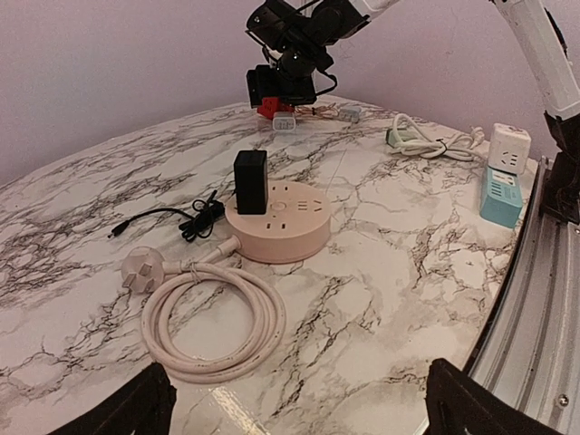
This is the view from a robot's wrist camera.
Is distance camera to the surface at <156, 116> smaller than 100 cm? Reply YES or NO. Answer: YES
What is the Euclidean distance between the cream plug at <143, 268> and the surface at <379, 329> (centimeters)? Just the number. Answer: 18.1
How far off is the cream plug at <143, 268> from whoever took this picture (centimeters)? Just the number. Answer: 21.3
Is the surface at <445, 288> less than 50 cm out from the lens? Reply YES or NO. Answer: YES
How far off is the surface at <256, 39> from whoever took this picture (centimeters)? Just the number. Answer: 41.4
I want the depth gap: how far behind the surface at <240, 314> is the surface at <307, 242> (centimeters)? Just the number. Answer: 4.1
What's the distance to the surface at <379, 329> from the camera position (centimeters)? Just the number. Answer: 20.6
Looking at this photo, what's the depth of the surface at <256, 303> (centimeters)? Just the number. Answer: 21.2
